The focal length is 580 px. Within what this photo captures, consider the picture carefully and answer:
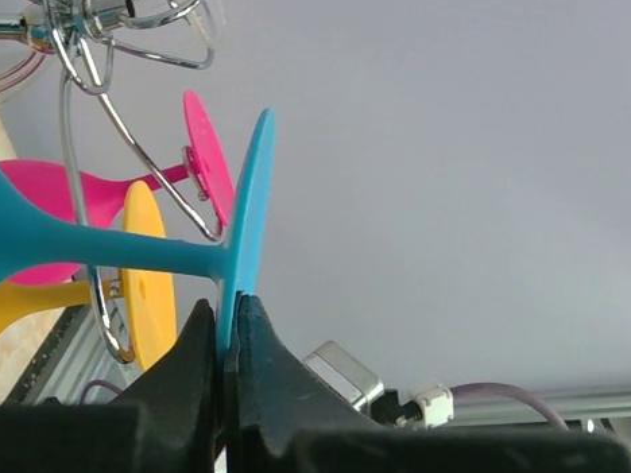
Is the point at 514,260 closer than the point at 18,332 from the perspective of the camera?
No

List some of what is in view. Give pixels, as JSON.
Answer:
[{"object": "chrome wire rack", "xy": [81, 16]}, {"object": "pink glass", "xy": [53, 185]}]

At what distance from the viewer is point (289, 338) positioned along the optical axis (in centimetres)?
86.3

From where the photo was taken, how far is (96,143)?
727mm

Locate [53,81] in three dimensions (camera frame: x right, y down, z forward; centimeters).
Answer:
(-32.6, -19.4, 68.5)

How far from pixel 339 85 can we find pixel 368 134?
0.07 meters

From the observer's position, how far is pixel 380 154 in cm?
72.0

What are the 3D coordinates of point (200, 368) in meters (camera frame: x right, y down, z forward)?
(-0.019, 0.022, 0.093)

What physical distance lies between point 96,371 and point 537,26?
68.8 cm

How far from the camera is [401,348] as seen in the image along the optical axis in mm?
862

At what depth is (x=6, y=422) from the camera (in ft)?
0.10

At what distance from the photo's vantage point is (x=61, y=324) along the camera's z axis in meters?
0.73

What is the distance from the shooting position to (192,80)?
26.98 inches

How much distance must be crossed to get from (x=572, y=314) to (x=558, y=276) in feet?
0.21

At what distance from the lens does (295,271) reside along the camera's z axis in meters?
0.81

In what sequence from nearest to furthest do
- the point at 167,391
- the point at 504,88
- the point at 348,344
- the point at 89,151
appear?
the point at 167,391
the point at 504,88
the point at 89,151
the point at 348,344

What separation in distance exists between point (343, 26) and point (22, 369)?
52.9cm

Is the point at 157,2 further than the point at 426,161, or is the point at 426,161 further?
the point at 426,161
